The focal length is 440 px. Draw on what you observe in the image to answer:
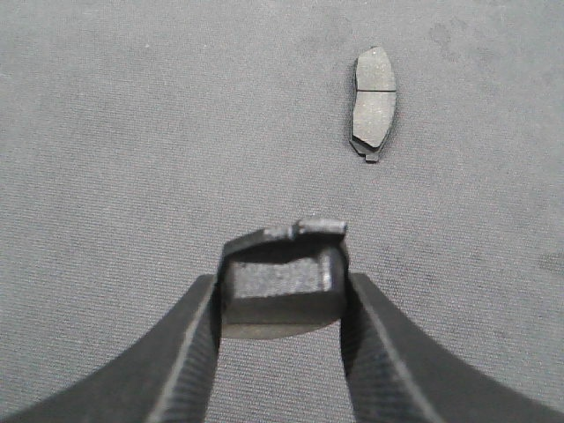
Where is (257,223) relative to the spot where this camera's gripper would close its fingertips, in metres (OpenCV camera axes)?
(-0.017, -0.009, 0.216)

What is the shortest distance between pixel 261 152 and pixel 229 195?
0.148 ft

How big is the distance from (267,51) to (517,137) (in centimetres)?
22.7

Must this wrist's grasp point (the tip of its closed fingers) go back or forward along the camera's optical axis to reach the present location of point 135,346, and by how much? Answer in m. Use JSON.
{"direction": "back", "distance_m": 0.040}

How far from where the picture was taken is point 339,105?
37.6 cm

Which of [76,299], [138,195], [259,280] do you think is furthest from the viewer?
[138,195]

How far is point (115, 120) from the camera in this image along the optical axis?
38.0 centimetres

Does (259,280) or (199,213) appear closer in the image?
(259,280)

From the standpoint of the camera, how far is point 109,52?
41.0 cm

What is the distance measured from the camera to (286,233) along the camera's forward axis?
0.11 m

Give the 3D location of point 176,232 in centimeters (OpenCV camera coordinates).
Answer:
(-8.0, 2.8, 33.6)

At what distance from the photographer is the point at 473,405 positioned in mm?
62

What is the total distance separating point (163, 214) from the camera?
342 mm

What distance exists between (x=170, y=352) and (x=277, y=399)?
0.24 meters

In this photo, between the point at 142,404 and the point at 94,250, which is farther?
the point at 94,250

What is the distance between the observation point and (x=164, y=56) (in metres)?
0.41

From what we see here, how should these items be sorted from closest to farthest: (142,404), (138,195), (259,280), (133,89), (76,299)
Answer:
(142,404), (259,280), (76,299), (138,195), (133,89)

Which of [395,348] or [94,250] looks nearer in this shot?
[395,348]

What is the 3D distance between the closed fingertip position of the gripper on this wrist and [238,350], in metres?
0.20

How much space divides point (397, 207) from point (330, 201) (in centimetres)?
5.2

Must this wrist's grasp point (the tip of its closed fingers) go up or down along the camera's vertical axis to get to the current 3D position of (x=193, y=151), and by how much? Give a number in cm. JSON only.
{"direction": "up", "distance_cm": 6.8}

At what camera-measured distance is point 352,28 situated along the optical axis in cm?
41.0

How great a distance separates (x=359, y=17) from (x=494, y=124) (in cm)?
16.1

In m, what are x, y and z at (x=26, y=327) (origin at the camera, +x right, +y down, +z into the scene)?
(-0.181, 0.094, 0.313)

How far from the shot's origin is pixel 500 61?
0.39m

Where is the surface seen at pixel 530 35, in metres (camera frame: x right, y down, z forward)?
(0.228, -0.146, 0.398)

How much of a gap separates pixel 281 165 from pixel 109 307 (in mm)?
168
